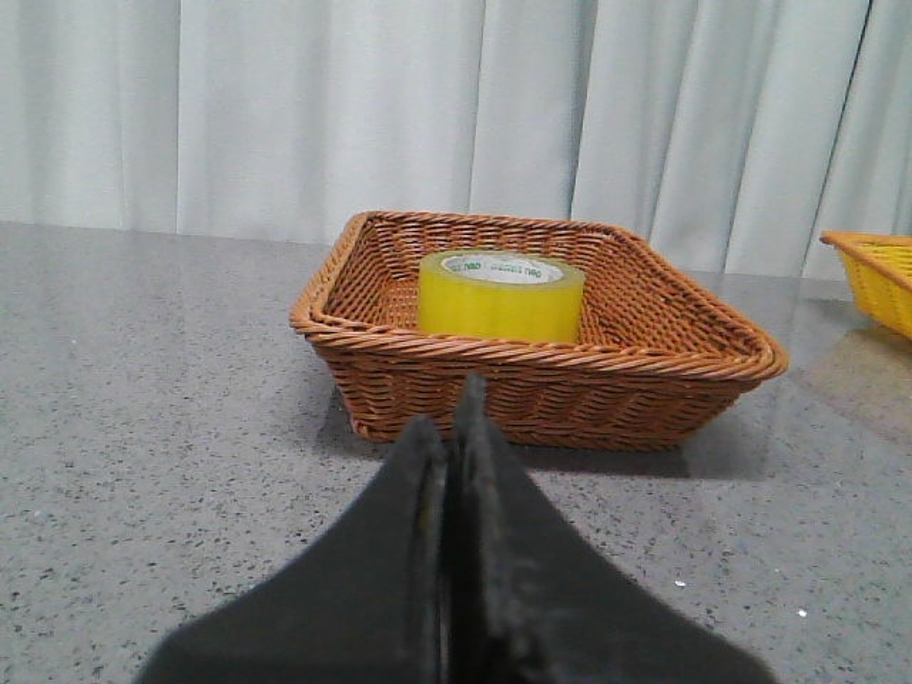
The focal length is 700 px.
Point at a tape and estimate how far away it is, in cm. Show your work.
Position in the image: (476, 292)
Endpoints: (419, 288), (581, 301)
Size in the image = √((581 − 419)² + (301 − 288)²) = 163 px
True size ≈ 10.4 cm
Depth = focal length × true size ÷ size in the image = 700 × 10.4 ÷ 163 = 44.7 cm
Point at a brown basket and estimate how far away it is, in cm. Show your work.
Position in the image: (663, 359)
Endpoints: (290, 321), (775, 341)
Size in the image = √((775 − 290)² + (341 − 321)²) = 485 px
True size ≈ 23.8 cm
Depth = focal length × true size ÷ size in the image = 700 × 23.8 ÷ 485 = 34.4 cm
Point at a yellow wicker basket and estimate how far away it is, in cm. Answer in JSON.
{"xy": [875, 260], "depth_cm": 58.7}
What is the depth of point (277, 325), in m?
0.52
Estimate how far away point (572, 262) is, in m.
0.63
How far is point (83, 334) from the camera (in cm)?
47.2
